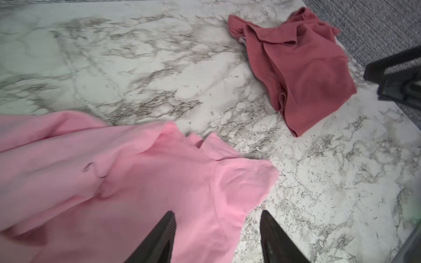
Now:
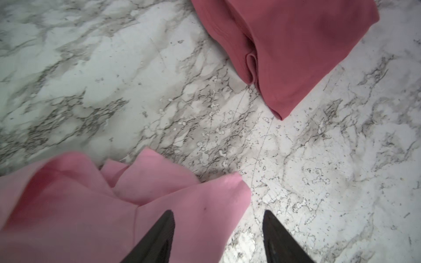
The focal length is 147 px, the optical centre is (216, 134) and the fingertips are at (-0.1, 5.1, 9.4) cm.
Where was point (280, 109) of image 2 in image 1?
[296, 130]
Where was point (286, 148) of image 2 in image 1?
[298, 156]
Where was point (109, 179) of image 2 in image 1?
[193, 144]
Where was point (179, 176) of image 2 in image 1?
[234, 154]
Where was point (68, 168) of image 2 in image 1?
[167, 132]
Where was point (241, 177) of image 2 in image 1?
[272, 163]
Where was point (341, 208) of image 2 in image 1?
[332, 202]
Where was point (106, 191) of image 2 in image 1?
[196, 149]
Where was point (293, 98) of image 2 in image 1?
[304, 126]
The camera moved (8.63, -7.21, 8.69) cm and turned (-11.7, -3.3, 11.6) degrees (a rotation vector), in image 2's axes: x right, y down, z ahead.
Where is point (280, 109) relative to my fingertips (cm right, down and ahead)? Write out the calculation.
Same point in image 1: (296, 130)
Lens distortion: small
With the camera's turn undone = (296, 130) rotated by (11.7, 3.3, -11.6) degrees = (305, 80)
Parallax in y = 80 - 109 = -29 px
Pixels from centre = 80 - 134 = -54 px
Depth = (focal length × move down - pixels from centre × move ahead) / parallax = (147 × (-7.21) - (-54) × 8.69) / (-29) = (-1059.87 - (-469.26)) / (-29) = -590.61 / (-29) = 20.4 cm
Right of the camera ≈ 8.9 cm
Down from the camera ≈ -3.3 cm
Offset = (right, down, depth) - fingertips = (8.9, -3.3, 20.4) - (-0.1, 5.1, 9.4) = (9.0, -8.4, 11.0) cm
If I closed now, would that point be between the fingertips? no
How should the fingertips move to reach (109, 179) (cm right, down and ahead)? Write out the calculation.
Same point in image 1: (193, 144)
Lens distortion: small
With the camera's turn undone = (193, 144) rotated by (11.7, 3.3, -11.6) degrees = (201, 118)
Parallax in x = 201 - 109 = 92 px
Pixels from centre = 201 - 216 = -15 px
Depth = (focal length × move right - pixels from centre × move ahead) / parallax = (147 × 8.63 - (-15) × 8.69) / 92 = (1268.61 - (-130.35)) / 92 = 1398.96 / 92 = 15.2 cm
Right of the camera ≈ -11.1 cm
Down from the camera ≈ 4.3 cm
Offset = (right, down, depth) - fingertips = (-11.1, 4.3, 15.2) - (-0.1, 5.1, 9.4) = (-11.0, -0.8, 5.8) cm
If I closed now, would that point be between the fingertips? no
